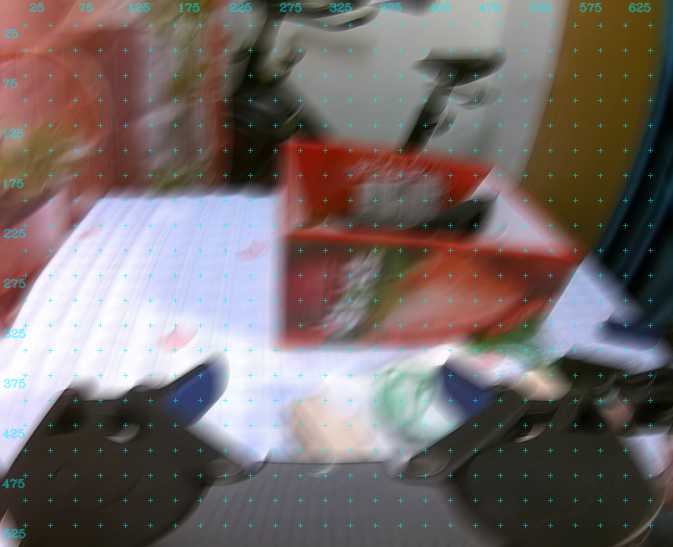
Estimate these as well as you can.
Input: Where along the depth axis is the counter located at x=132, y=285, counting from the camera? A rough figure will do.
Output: 339 millimetres
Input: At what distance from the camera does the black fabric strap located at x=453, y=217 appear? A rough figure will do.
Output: 419 millimetres
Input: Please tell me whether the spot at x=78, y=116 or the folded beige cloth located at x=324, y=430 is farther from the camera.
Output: the spot at x=78, y=116
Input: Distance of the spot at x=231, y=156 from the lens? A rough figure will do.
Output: 1103 millimetres
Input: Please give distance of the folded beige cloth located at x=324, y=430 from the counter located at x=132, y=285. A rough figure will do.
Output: 271 millimetres
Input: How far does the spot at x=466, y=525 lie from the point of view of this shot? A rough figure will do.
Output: 41 millimetres
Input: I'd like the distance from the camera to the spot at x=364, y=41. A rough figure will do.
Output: 1070 millimetres
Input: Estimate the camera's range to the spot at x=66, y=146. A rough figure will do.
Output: 381 millimetres
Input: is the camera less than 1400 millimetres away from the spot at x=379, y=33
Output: yes
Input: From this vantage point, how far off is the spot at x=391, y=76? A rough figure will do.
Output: 1140 millimetres
